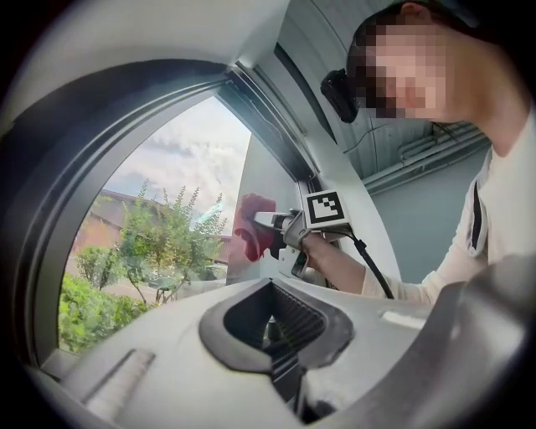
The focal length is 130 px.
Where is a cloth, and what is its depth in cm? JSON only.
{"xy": [257, 237], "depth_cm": 27.7}
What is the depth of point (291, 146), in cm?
58.5
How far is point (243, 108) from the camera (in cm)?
41.9
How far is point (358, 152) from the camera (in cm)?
157.5
